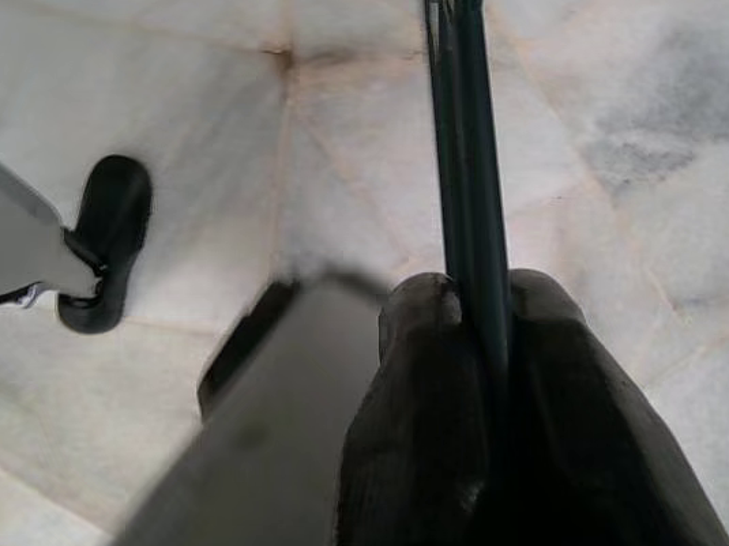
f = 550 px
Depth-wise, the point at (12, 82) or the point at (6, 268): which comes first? point at (6, 268)
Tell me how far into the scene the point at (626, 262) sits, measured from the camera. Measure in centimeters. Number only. 64.0
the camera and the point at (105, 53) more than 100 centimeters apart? Nope
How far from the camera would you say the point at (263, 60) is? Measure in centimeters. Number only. 59.6
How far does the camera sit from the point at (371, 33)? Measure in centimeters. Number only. 59.6
